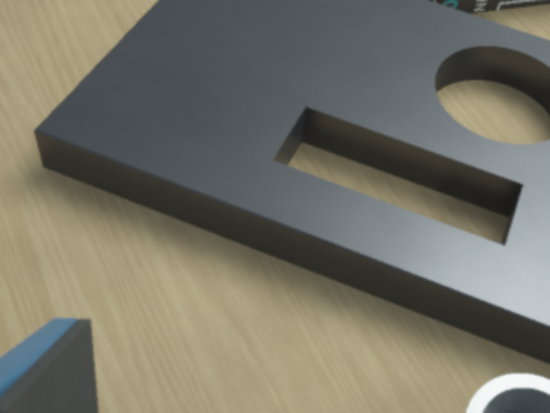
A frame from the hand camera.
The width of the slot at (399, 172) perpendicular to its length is 2.6 cm.
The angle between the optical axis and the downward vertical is 38°.
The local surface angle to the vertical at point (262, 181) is 90°.
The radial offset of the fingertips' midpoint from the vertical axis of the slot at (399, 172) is 9.7 cm.
